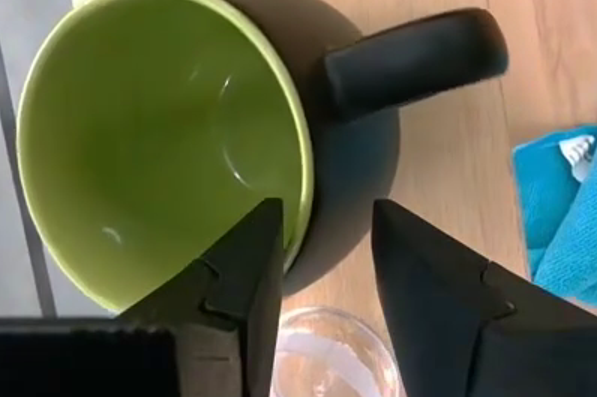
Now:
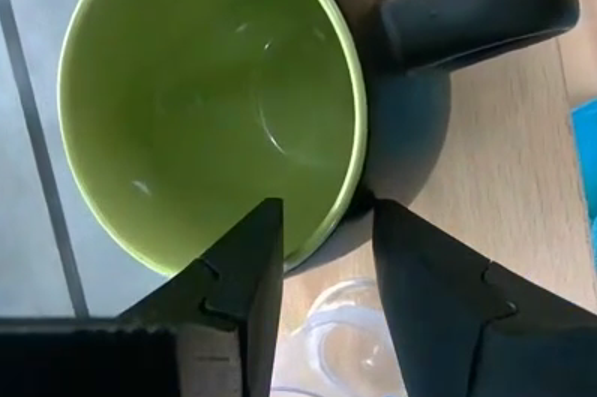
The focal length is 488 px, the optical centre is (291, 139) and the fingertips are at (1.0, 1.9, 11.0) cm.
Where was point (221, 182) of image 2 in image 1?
[183, 213]
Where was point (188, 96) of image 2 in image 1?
[149, 134]
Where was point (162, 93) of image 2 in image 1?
[123, 133]
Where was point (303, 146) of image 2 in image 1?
[264, 179]
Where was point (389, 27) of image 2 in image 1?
[333, 78]
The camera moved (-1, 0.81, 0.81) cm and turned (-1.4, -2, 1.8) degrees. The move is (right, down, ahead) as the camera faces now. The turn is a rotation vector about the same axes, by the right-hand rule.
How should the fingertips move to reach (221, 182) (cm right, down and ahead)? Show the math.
Same point in image 1: (183, 213)
Lens distortion: small
Corrected for the turn = (183, 213) rotated by (1.4, 2, -1.8) degrees = (203, 203)
Disparity in y = 203 - 182 = 21 px
Pixels from centre = 203 - 139 = 64 px
Depth = (focal length * move down - pixels from centre * move ahead) / disparity = (488 * 0.81 - 64 * 0.81) / 21 = (395.28 - 51.84) / 21 = 343.44 / 21 = 16.4 cm
Right of the camera = (x - centre x) * depth / focal length = (221 - 291) * 16.4 / 488 = -2.4 cm
Down from the camera = (y - centre y) * depth / focal length = (182 - 139) * 16.4 / 488 = 1.4 cm
From the fingertips = (right, down, depth) - fingertips = (-2.4, 1.4, 16.4) - (1.0, 1.9, 11.0) = (-3.4, -0.5, 5.4) cm
Is that point where the fingertips would close? no
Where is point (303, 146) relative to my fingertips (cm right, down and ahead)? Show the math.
Same point in image 1: (264, 179)
Lens distortion: small
Corrected for the turn = (264, 179) rotated by (1.4, 2, -1.8) degrees = (282, 168)
Disparity in y = 168 - 146 = 22 px
Pixels from centre = 168 - 139 = 29 px
Depth = (focal length * move down - pixels from centre * move ahead) / disparity = (488 * 0.81 - 29 * 0.81) / 22 = (395.28 - 23.49) / 22 = 371.79 / 22 = 16.9 cm
Right of the camera = (x - centre x) * depth / focal length = (303 - 291) * 16.9 / 488 = 0.4 cm
Down from the camera = (y - centre y) * depth / focal length = (146 - 139) * 16.9 / 488 = 0.2 cm
From the fingertips = (right, down, depth) - fingertips = (0.4, 0.2, 16.9) - (1.0, 1.9, 11.0) = (-0.6, -1.7, 5.9) cm
Is that point where the fingertips would close? no
